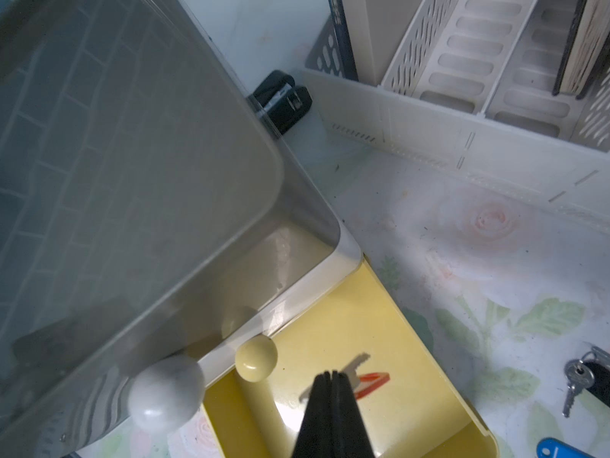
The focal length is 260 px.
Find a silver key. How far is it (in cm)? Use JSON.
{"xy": [356, 363], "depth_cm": 25.9}
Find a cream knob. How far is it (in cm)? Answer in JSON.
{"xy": [255, 358], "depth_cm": 17.1}
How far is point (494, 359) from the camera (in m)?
0.232
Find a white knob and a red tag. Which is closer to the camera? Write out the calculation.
White knob: at (166, 390), depth ≈ 10.4 cm
Red tag: at (371, 383), depth ≈ 25.2 cm
Comparison: 10.4 < 25.2
Closer to the camera: white knob
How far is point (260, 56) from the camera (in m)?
0.380
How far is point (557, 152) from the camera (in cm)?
17.6
